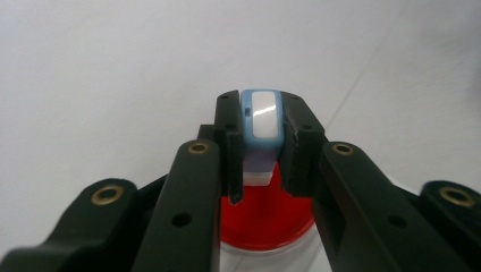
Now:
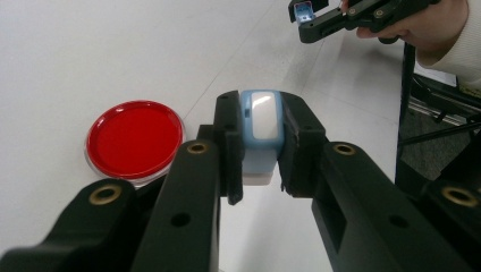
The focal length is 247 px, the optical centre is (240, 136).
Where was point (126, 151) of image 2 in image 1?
hidden
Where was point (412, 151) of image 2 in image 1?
out of view
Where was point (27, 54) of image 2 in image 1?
[108, 28]
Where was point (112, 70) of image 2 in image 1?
[211, 58]
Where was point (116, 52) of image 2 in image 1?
[215, 31]
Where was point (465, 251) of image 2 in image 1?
on the gripper
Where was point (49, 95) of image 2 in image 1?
[131, 88]
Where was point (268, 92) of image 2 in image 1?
moved
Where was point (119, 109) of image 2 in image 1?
hidden
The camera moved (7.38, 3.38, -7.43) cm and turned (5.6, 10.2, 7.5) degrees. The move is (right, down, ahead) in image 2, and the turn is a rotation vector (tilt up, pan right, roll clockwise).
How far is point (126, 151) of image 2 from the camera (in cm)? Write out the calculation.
In image 1: hidden, so can't triangulate
Depth by eye ≈ 19.6 cm
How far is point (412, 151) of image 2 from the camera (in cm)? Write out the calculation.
In image 1: out of view, so can't triangulate
Depth by eye ≈ 114.1 cm
